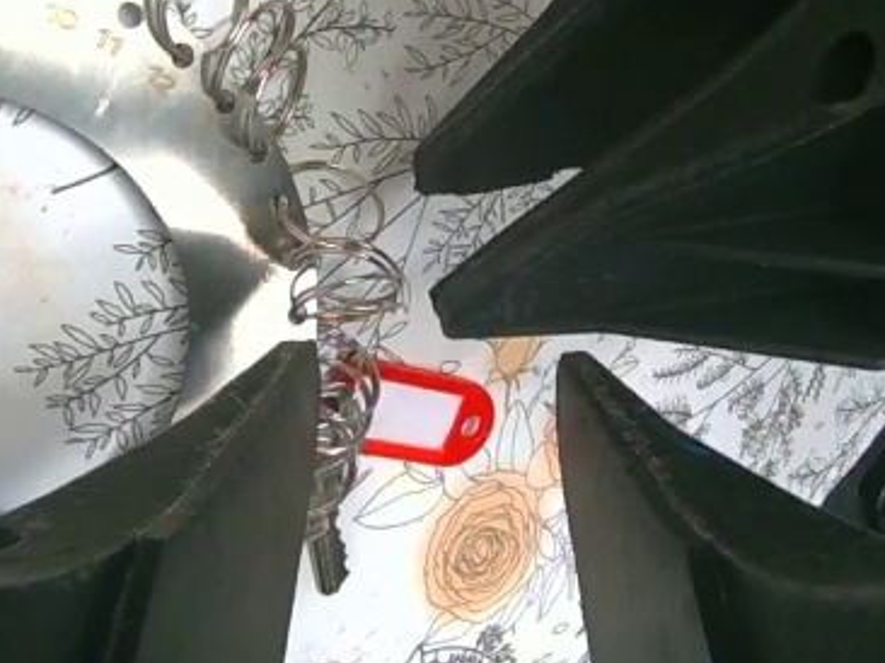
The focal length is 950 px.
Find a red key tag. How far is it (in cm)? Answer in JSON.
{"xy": [431, 419], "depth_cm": 23.0}
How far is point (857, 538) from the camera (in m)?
0.075
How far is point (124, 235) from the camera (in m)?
0.176
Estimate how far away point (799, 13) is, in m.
0.122
